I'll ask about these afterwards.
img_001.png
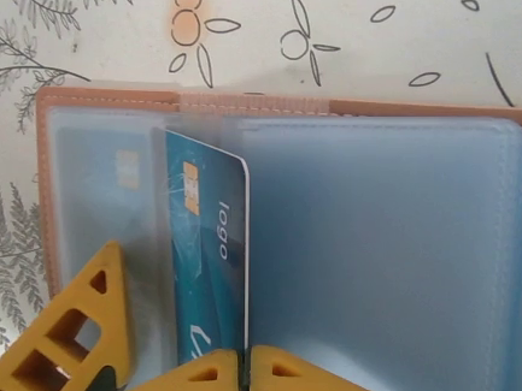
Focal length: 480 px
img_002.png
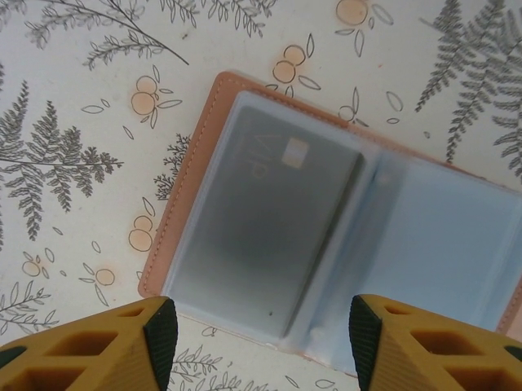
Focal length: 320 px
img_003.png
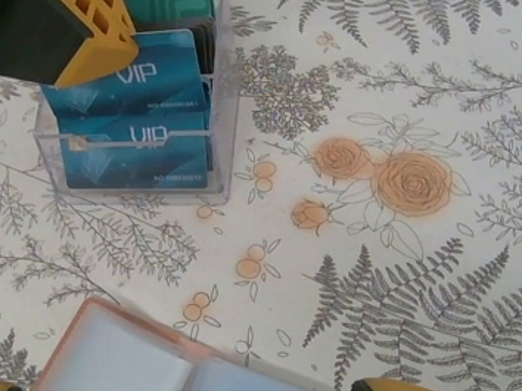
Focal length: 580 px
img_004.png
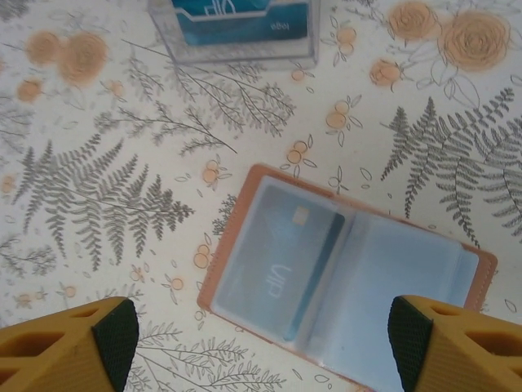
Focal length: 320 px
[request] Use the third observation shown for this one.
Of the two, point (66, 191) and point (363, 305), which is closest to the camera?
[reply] point (363, 305)
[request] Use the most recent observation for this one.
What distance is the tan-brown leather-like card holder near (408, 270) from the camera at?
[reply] 187 mm
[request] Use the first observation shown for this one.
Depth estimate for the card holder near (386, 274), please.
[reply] 97 mm
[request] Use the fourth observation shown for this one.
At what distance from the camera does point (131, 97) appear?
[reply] 251 mm
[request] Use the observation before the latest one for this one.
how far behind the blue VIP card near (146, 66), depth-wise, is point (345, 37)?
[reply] 90 mm
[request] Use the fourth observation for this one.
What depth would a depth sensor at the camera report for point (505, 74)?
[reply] 198 mm
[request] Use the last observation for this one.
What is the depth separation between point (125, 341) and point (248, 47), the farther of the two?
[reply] 143 mm
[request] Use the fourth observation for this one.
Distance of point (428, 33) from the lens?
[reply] 210 mm
